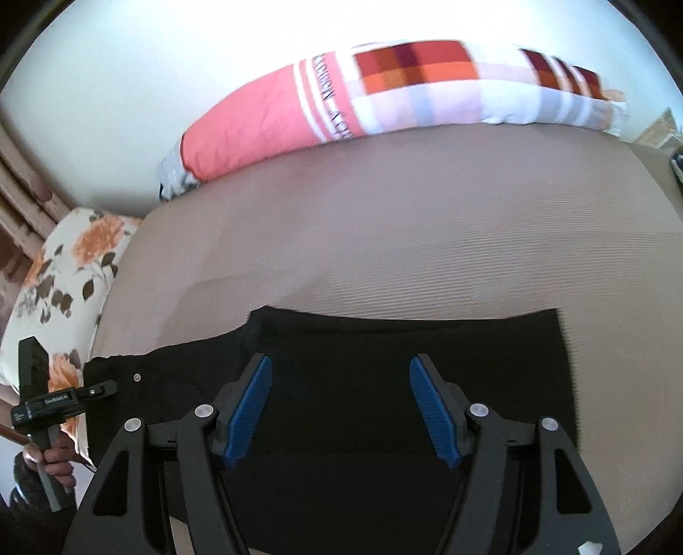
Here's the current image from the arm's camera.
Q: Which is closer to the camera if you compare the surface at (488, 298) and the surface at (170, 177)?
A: the surface at (488, 298)
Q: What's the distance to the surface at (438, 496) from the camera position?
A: 13.9 centimeters
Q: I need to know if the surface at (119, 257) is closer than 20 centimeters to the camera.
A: no
